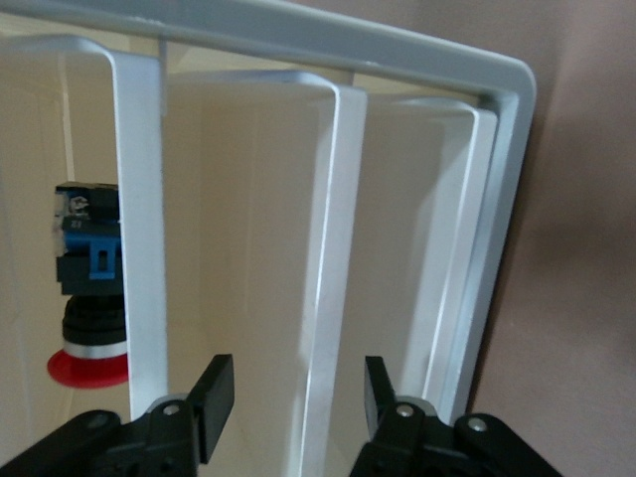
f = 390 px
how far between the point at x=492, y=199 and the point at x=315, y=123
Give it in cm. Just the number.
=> 8.5
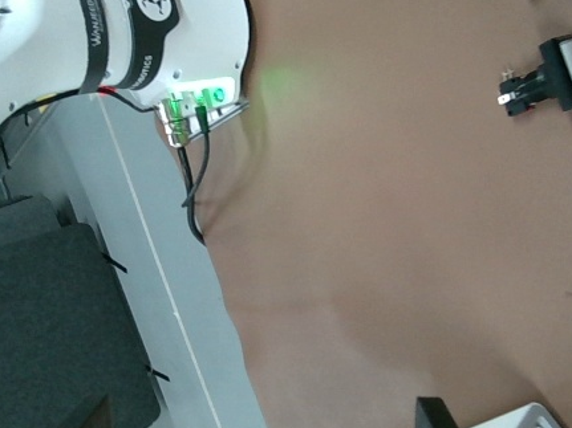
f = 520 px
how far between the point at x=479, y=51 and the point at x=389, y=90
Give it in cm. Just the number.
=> 9.4
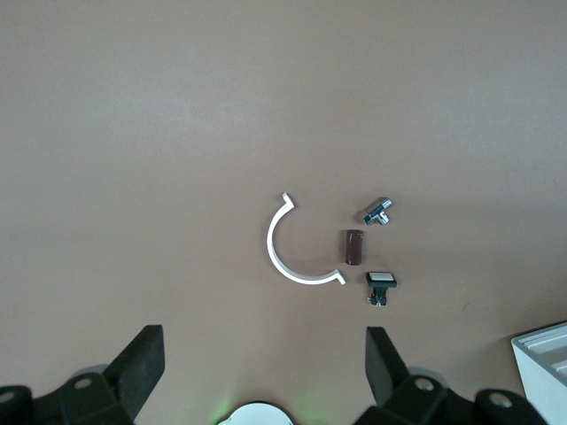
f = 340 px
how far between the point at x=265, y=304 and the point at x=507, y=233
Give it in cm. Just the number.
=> 47.4
